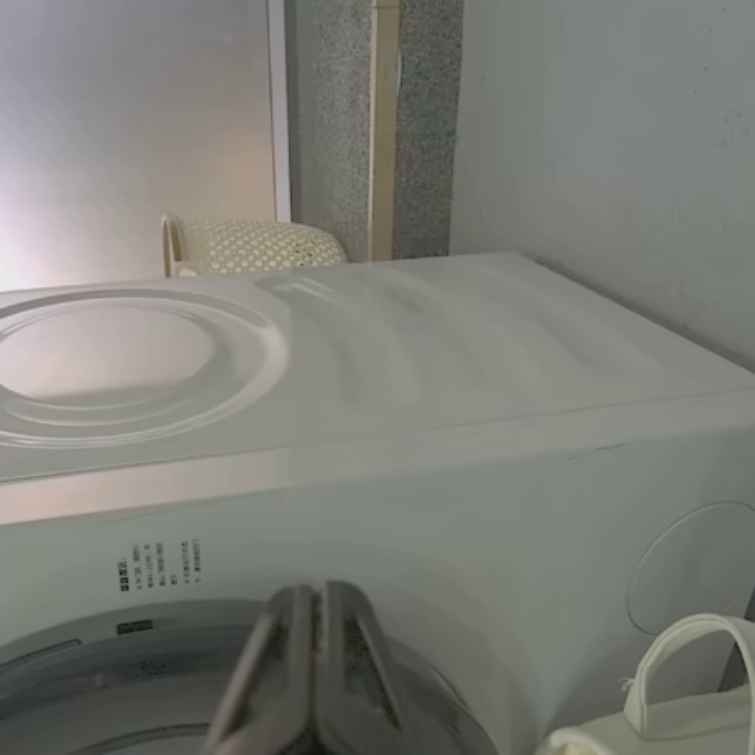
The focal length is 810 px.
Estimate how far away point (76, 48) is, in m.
1.15
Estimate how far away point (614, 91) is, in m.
0.73
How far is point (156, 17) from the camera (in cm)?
115.9
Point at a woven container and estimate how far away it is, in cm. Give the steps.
Pixel: (251, 245)
Edge pixels: (163, 246), (342, 246)
Apparent span = 342 − 163 = 179 px
Real span ≈ 25.1 cm
Distance from the camera = focal length × real span / apparent span = 810 × 25.1 / 179 = 113.6 cm
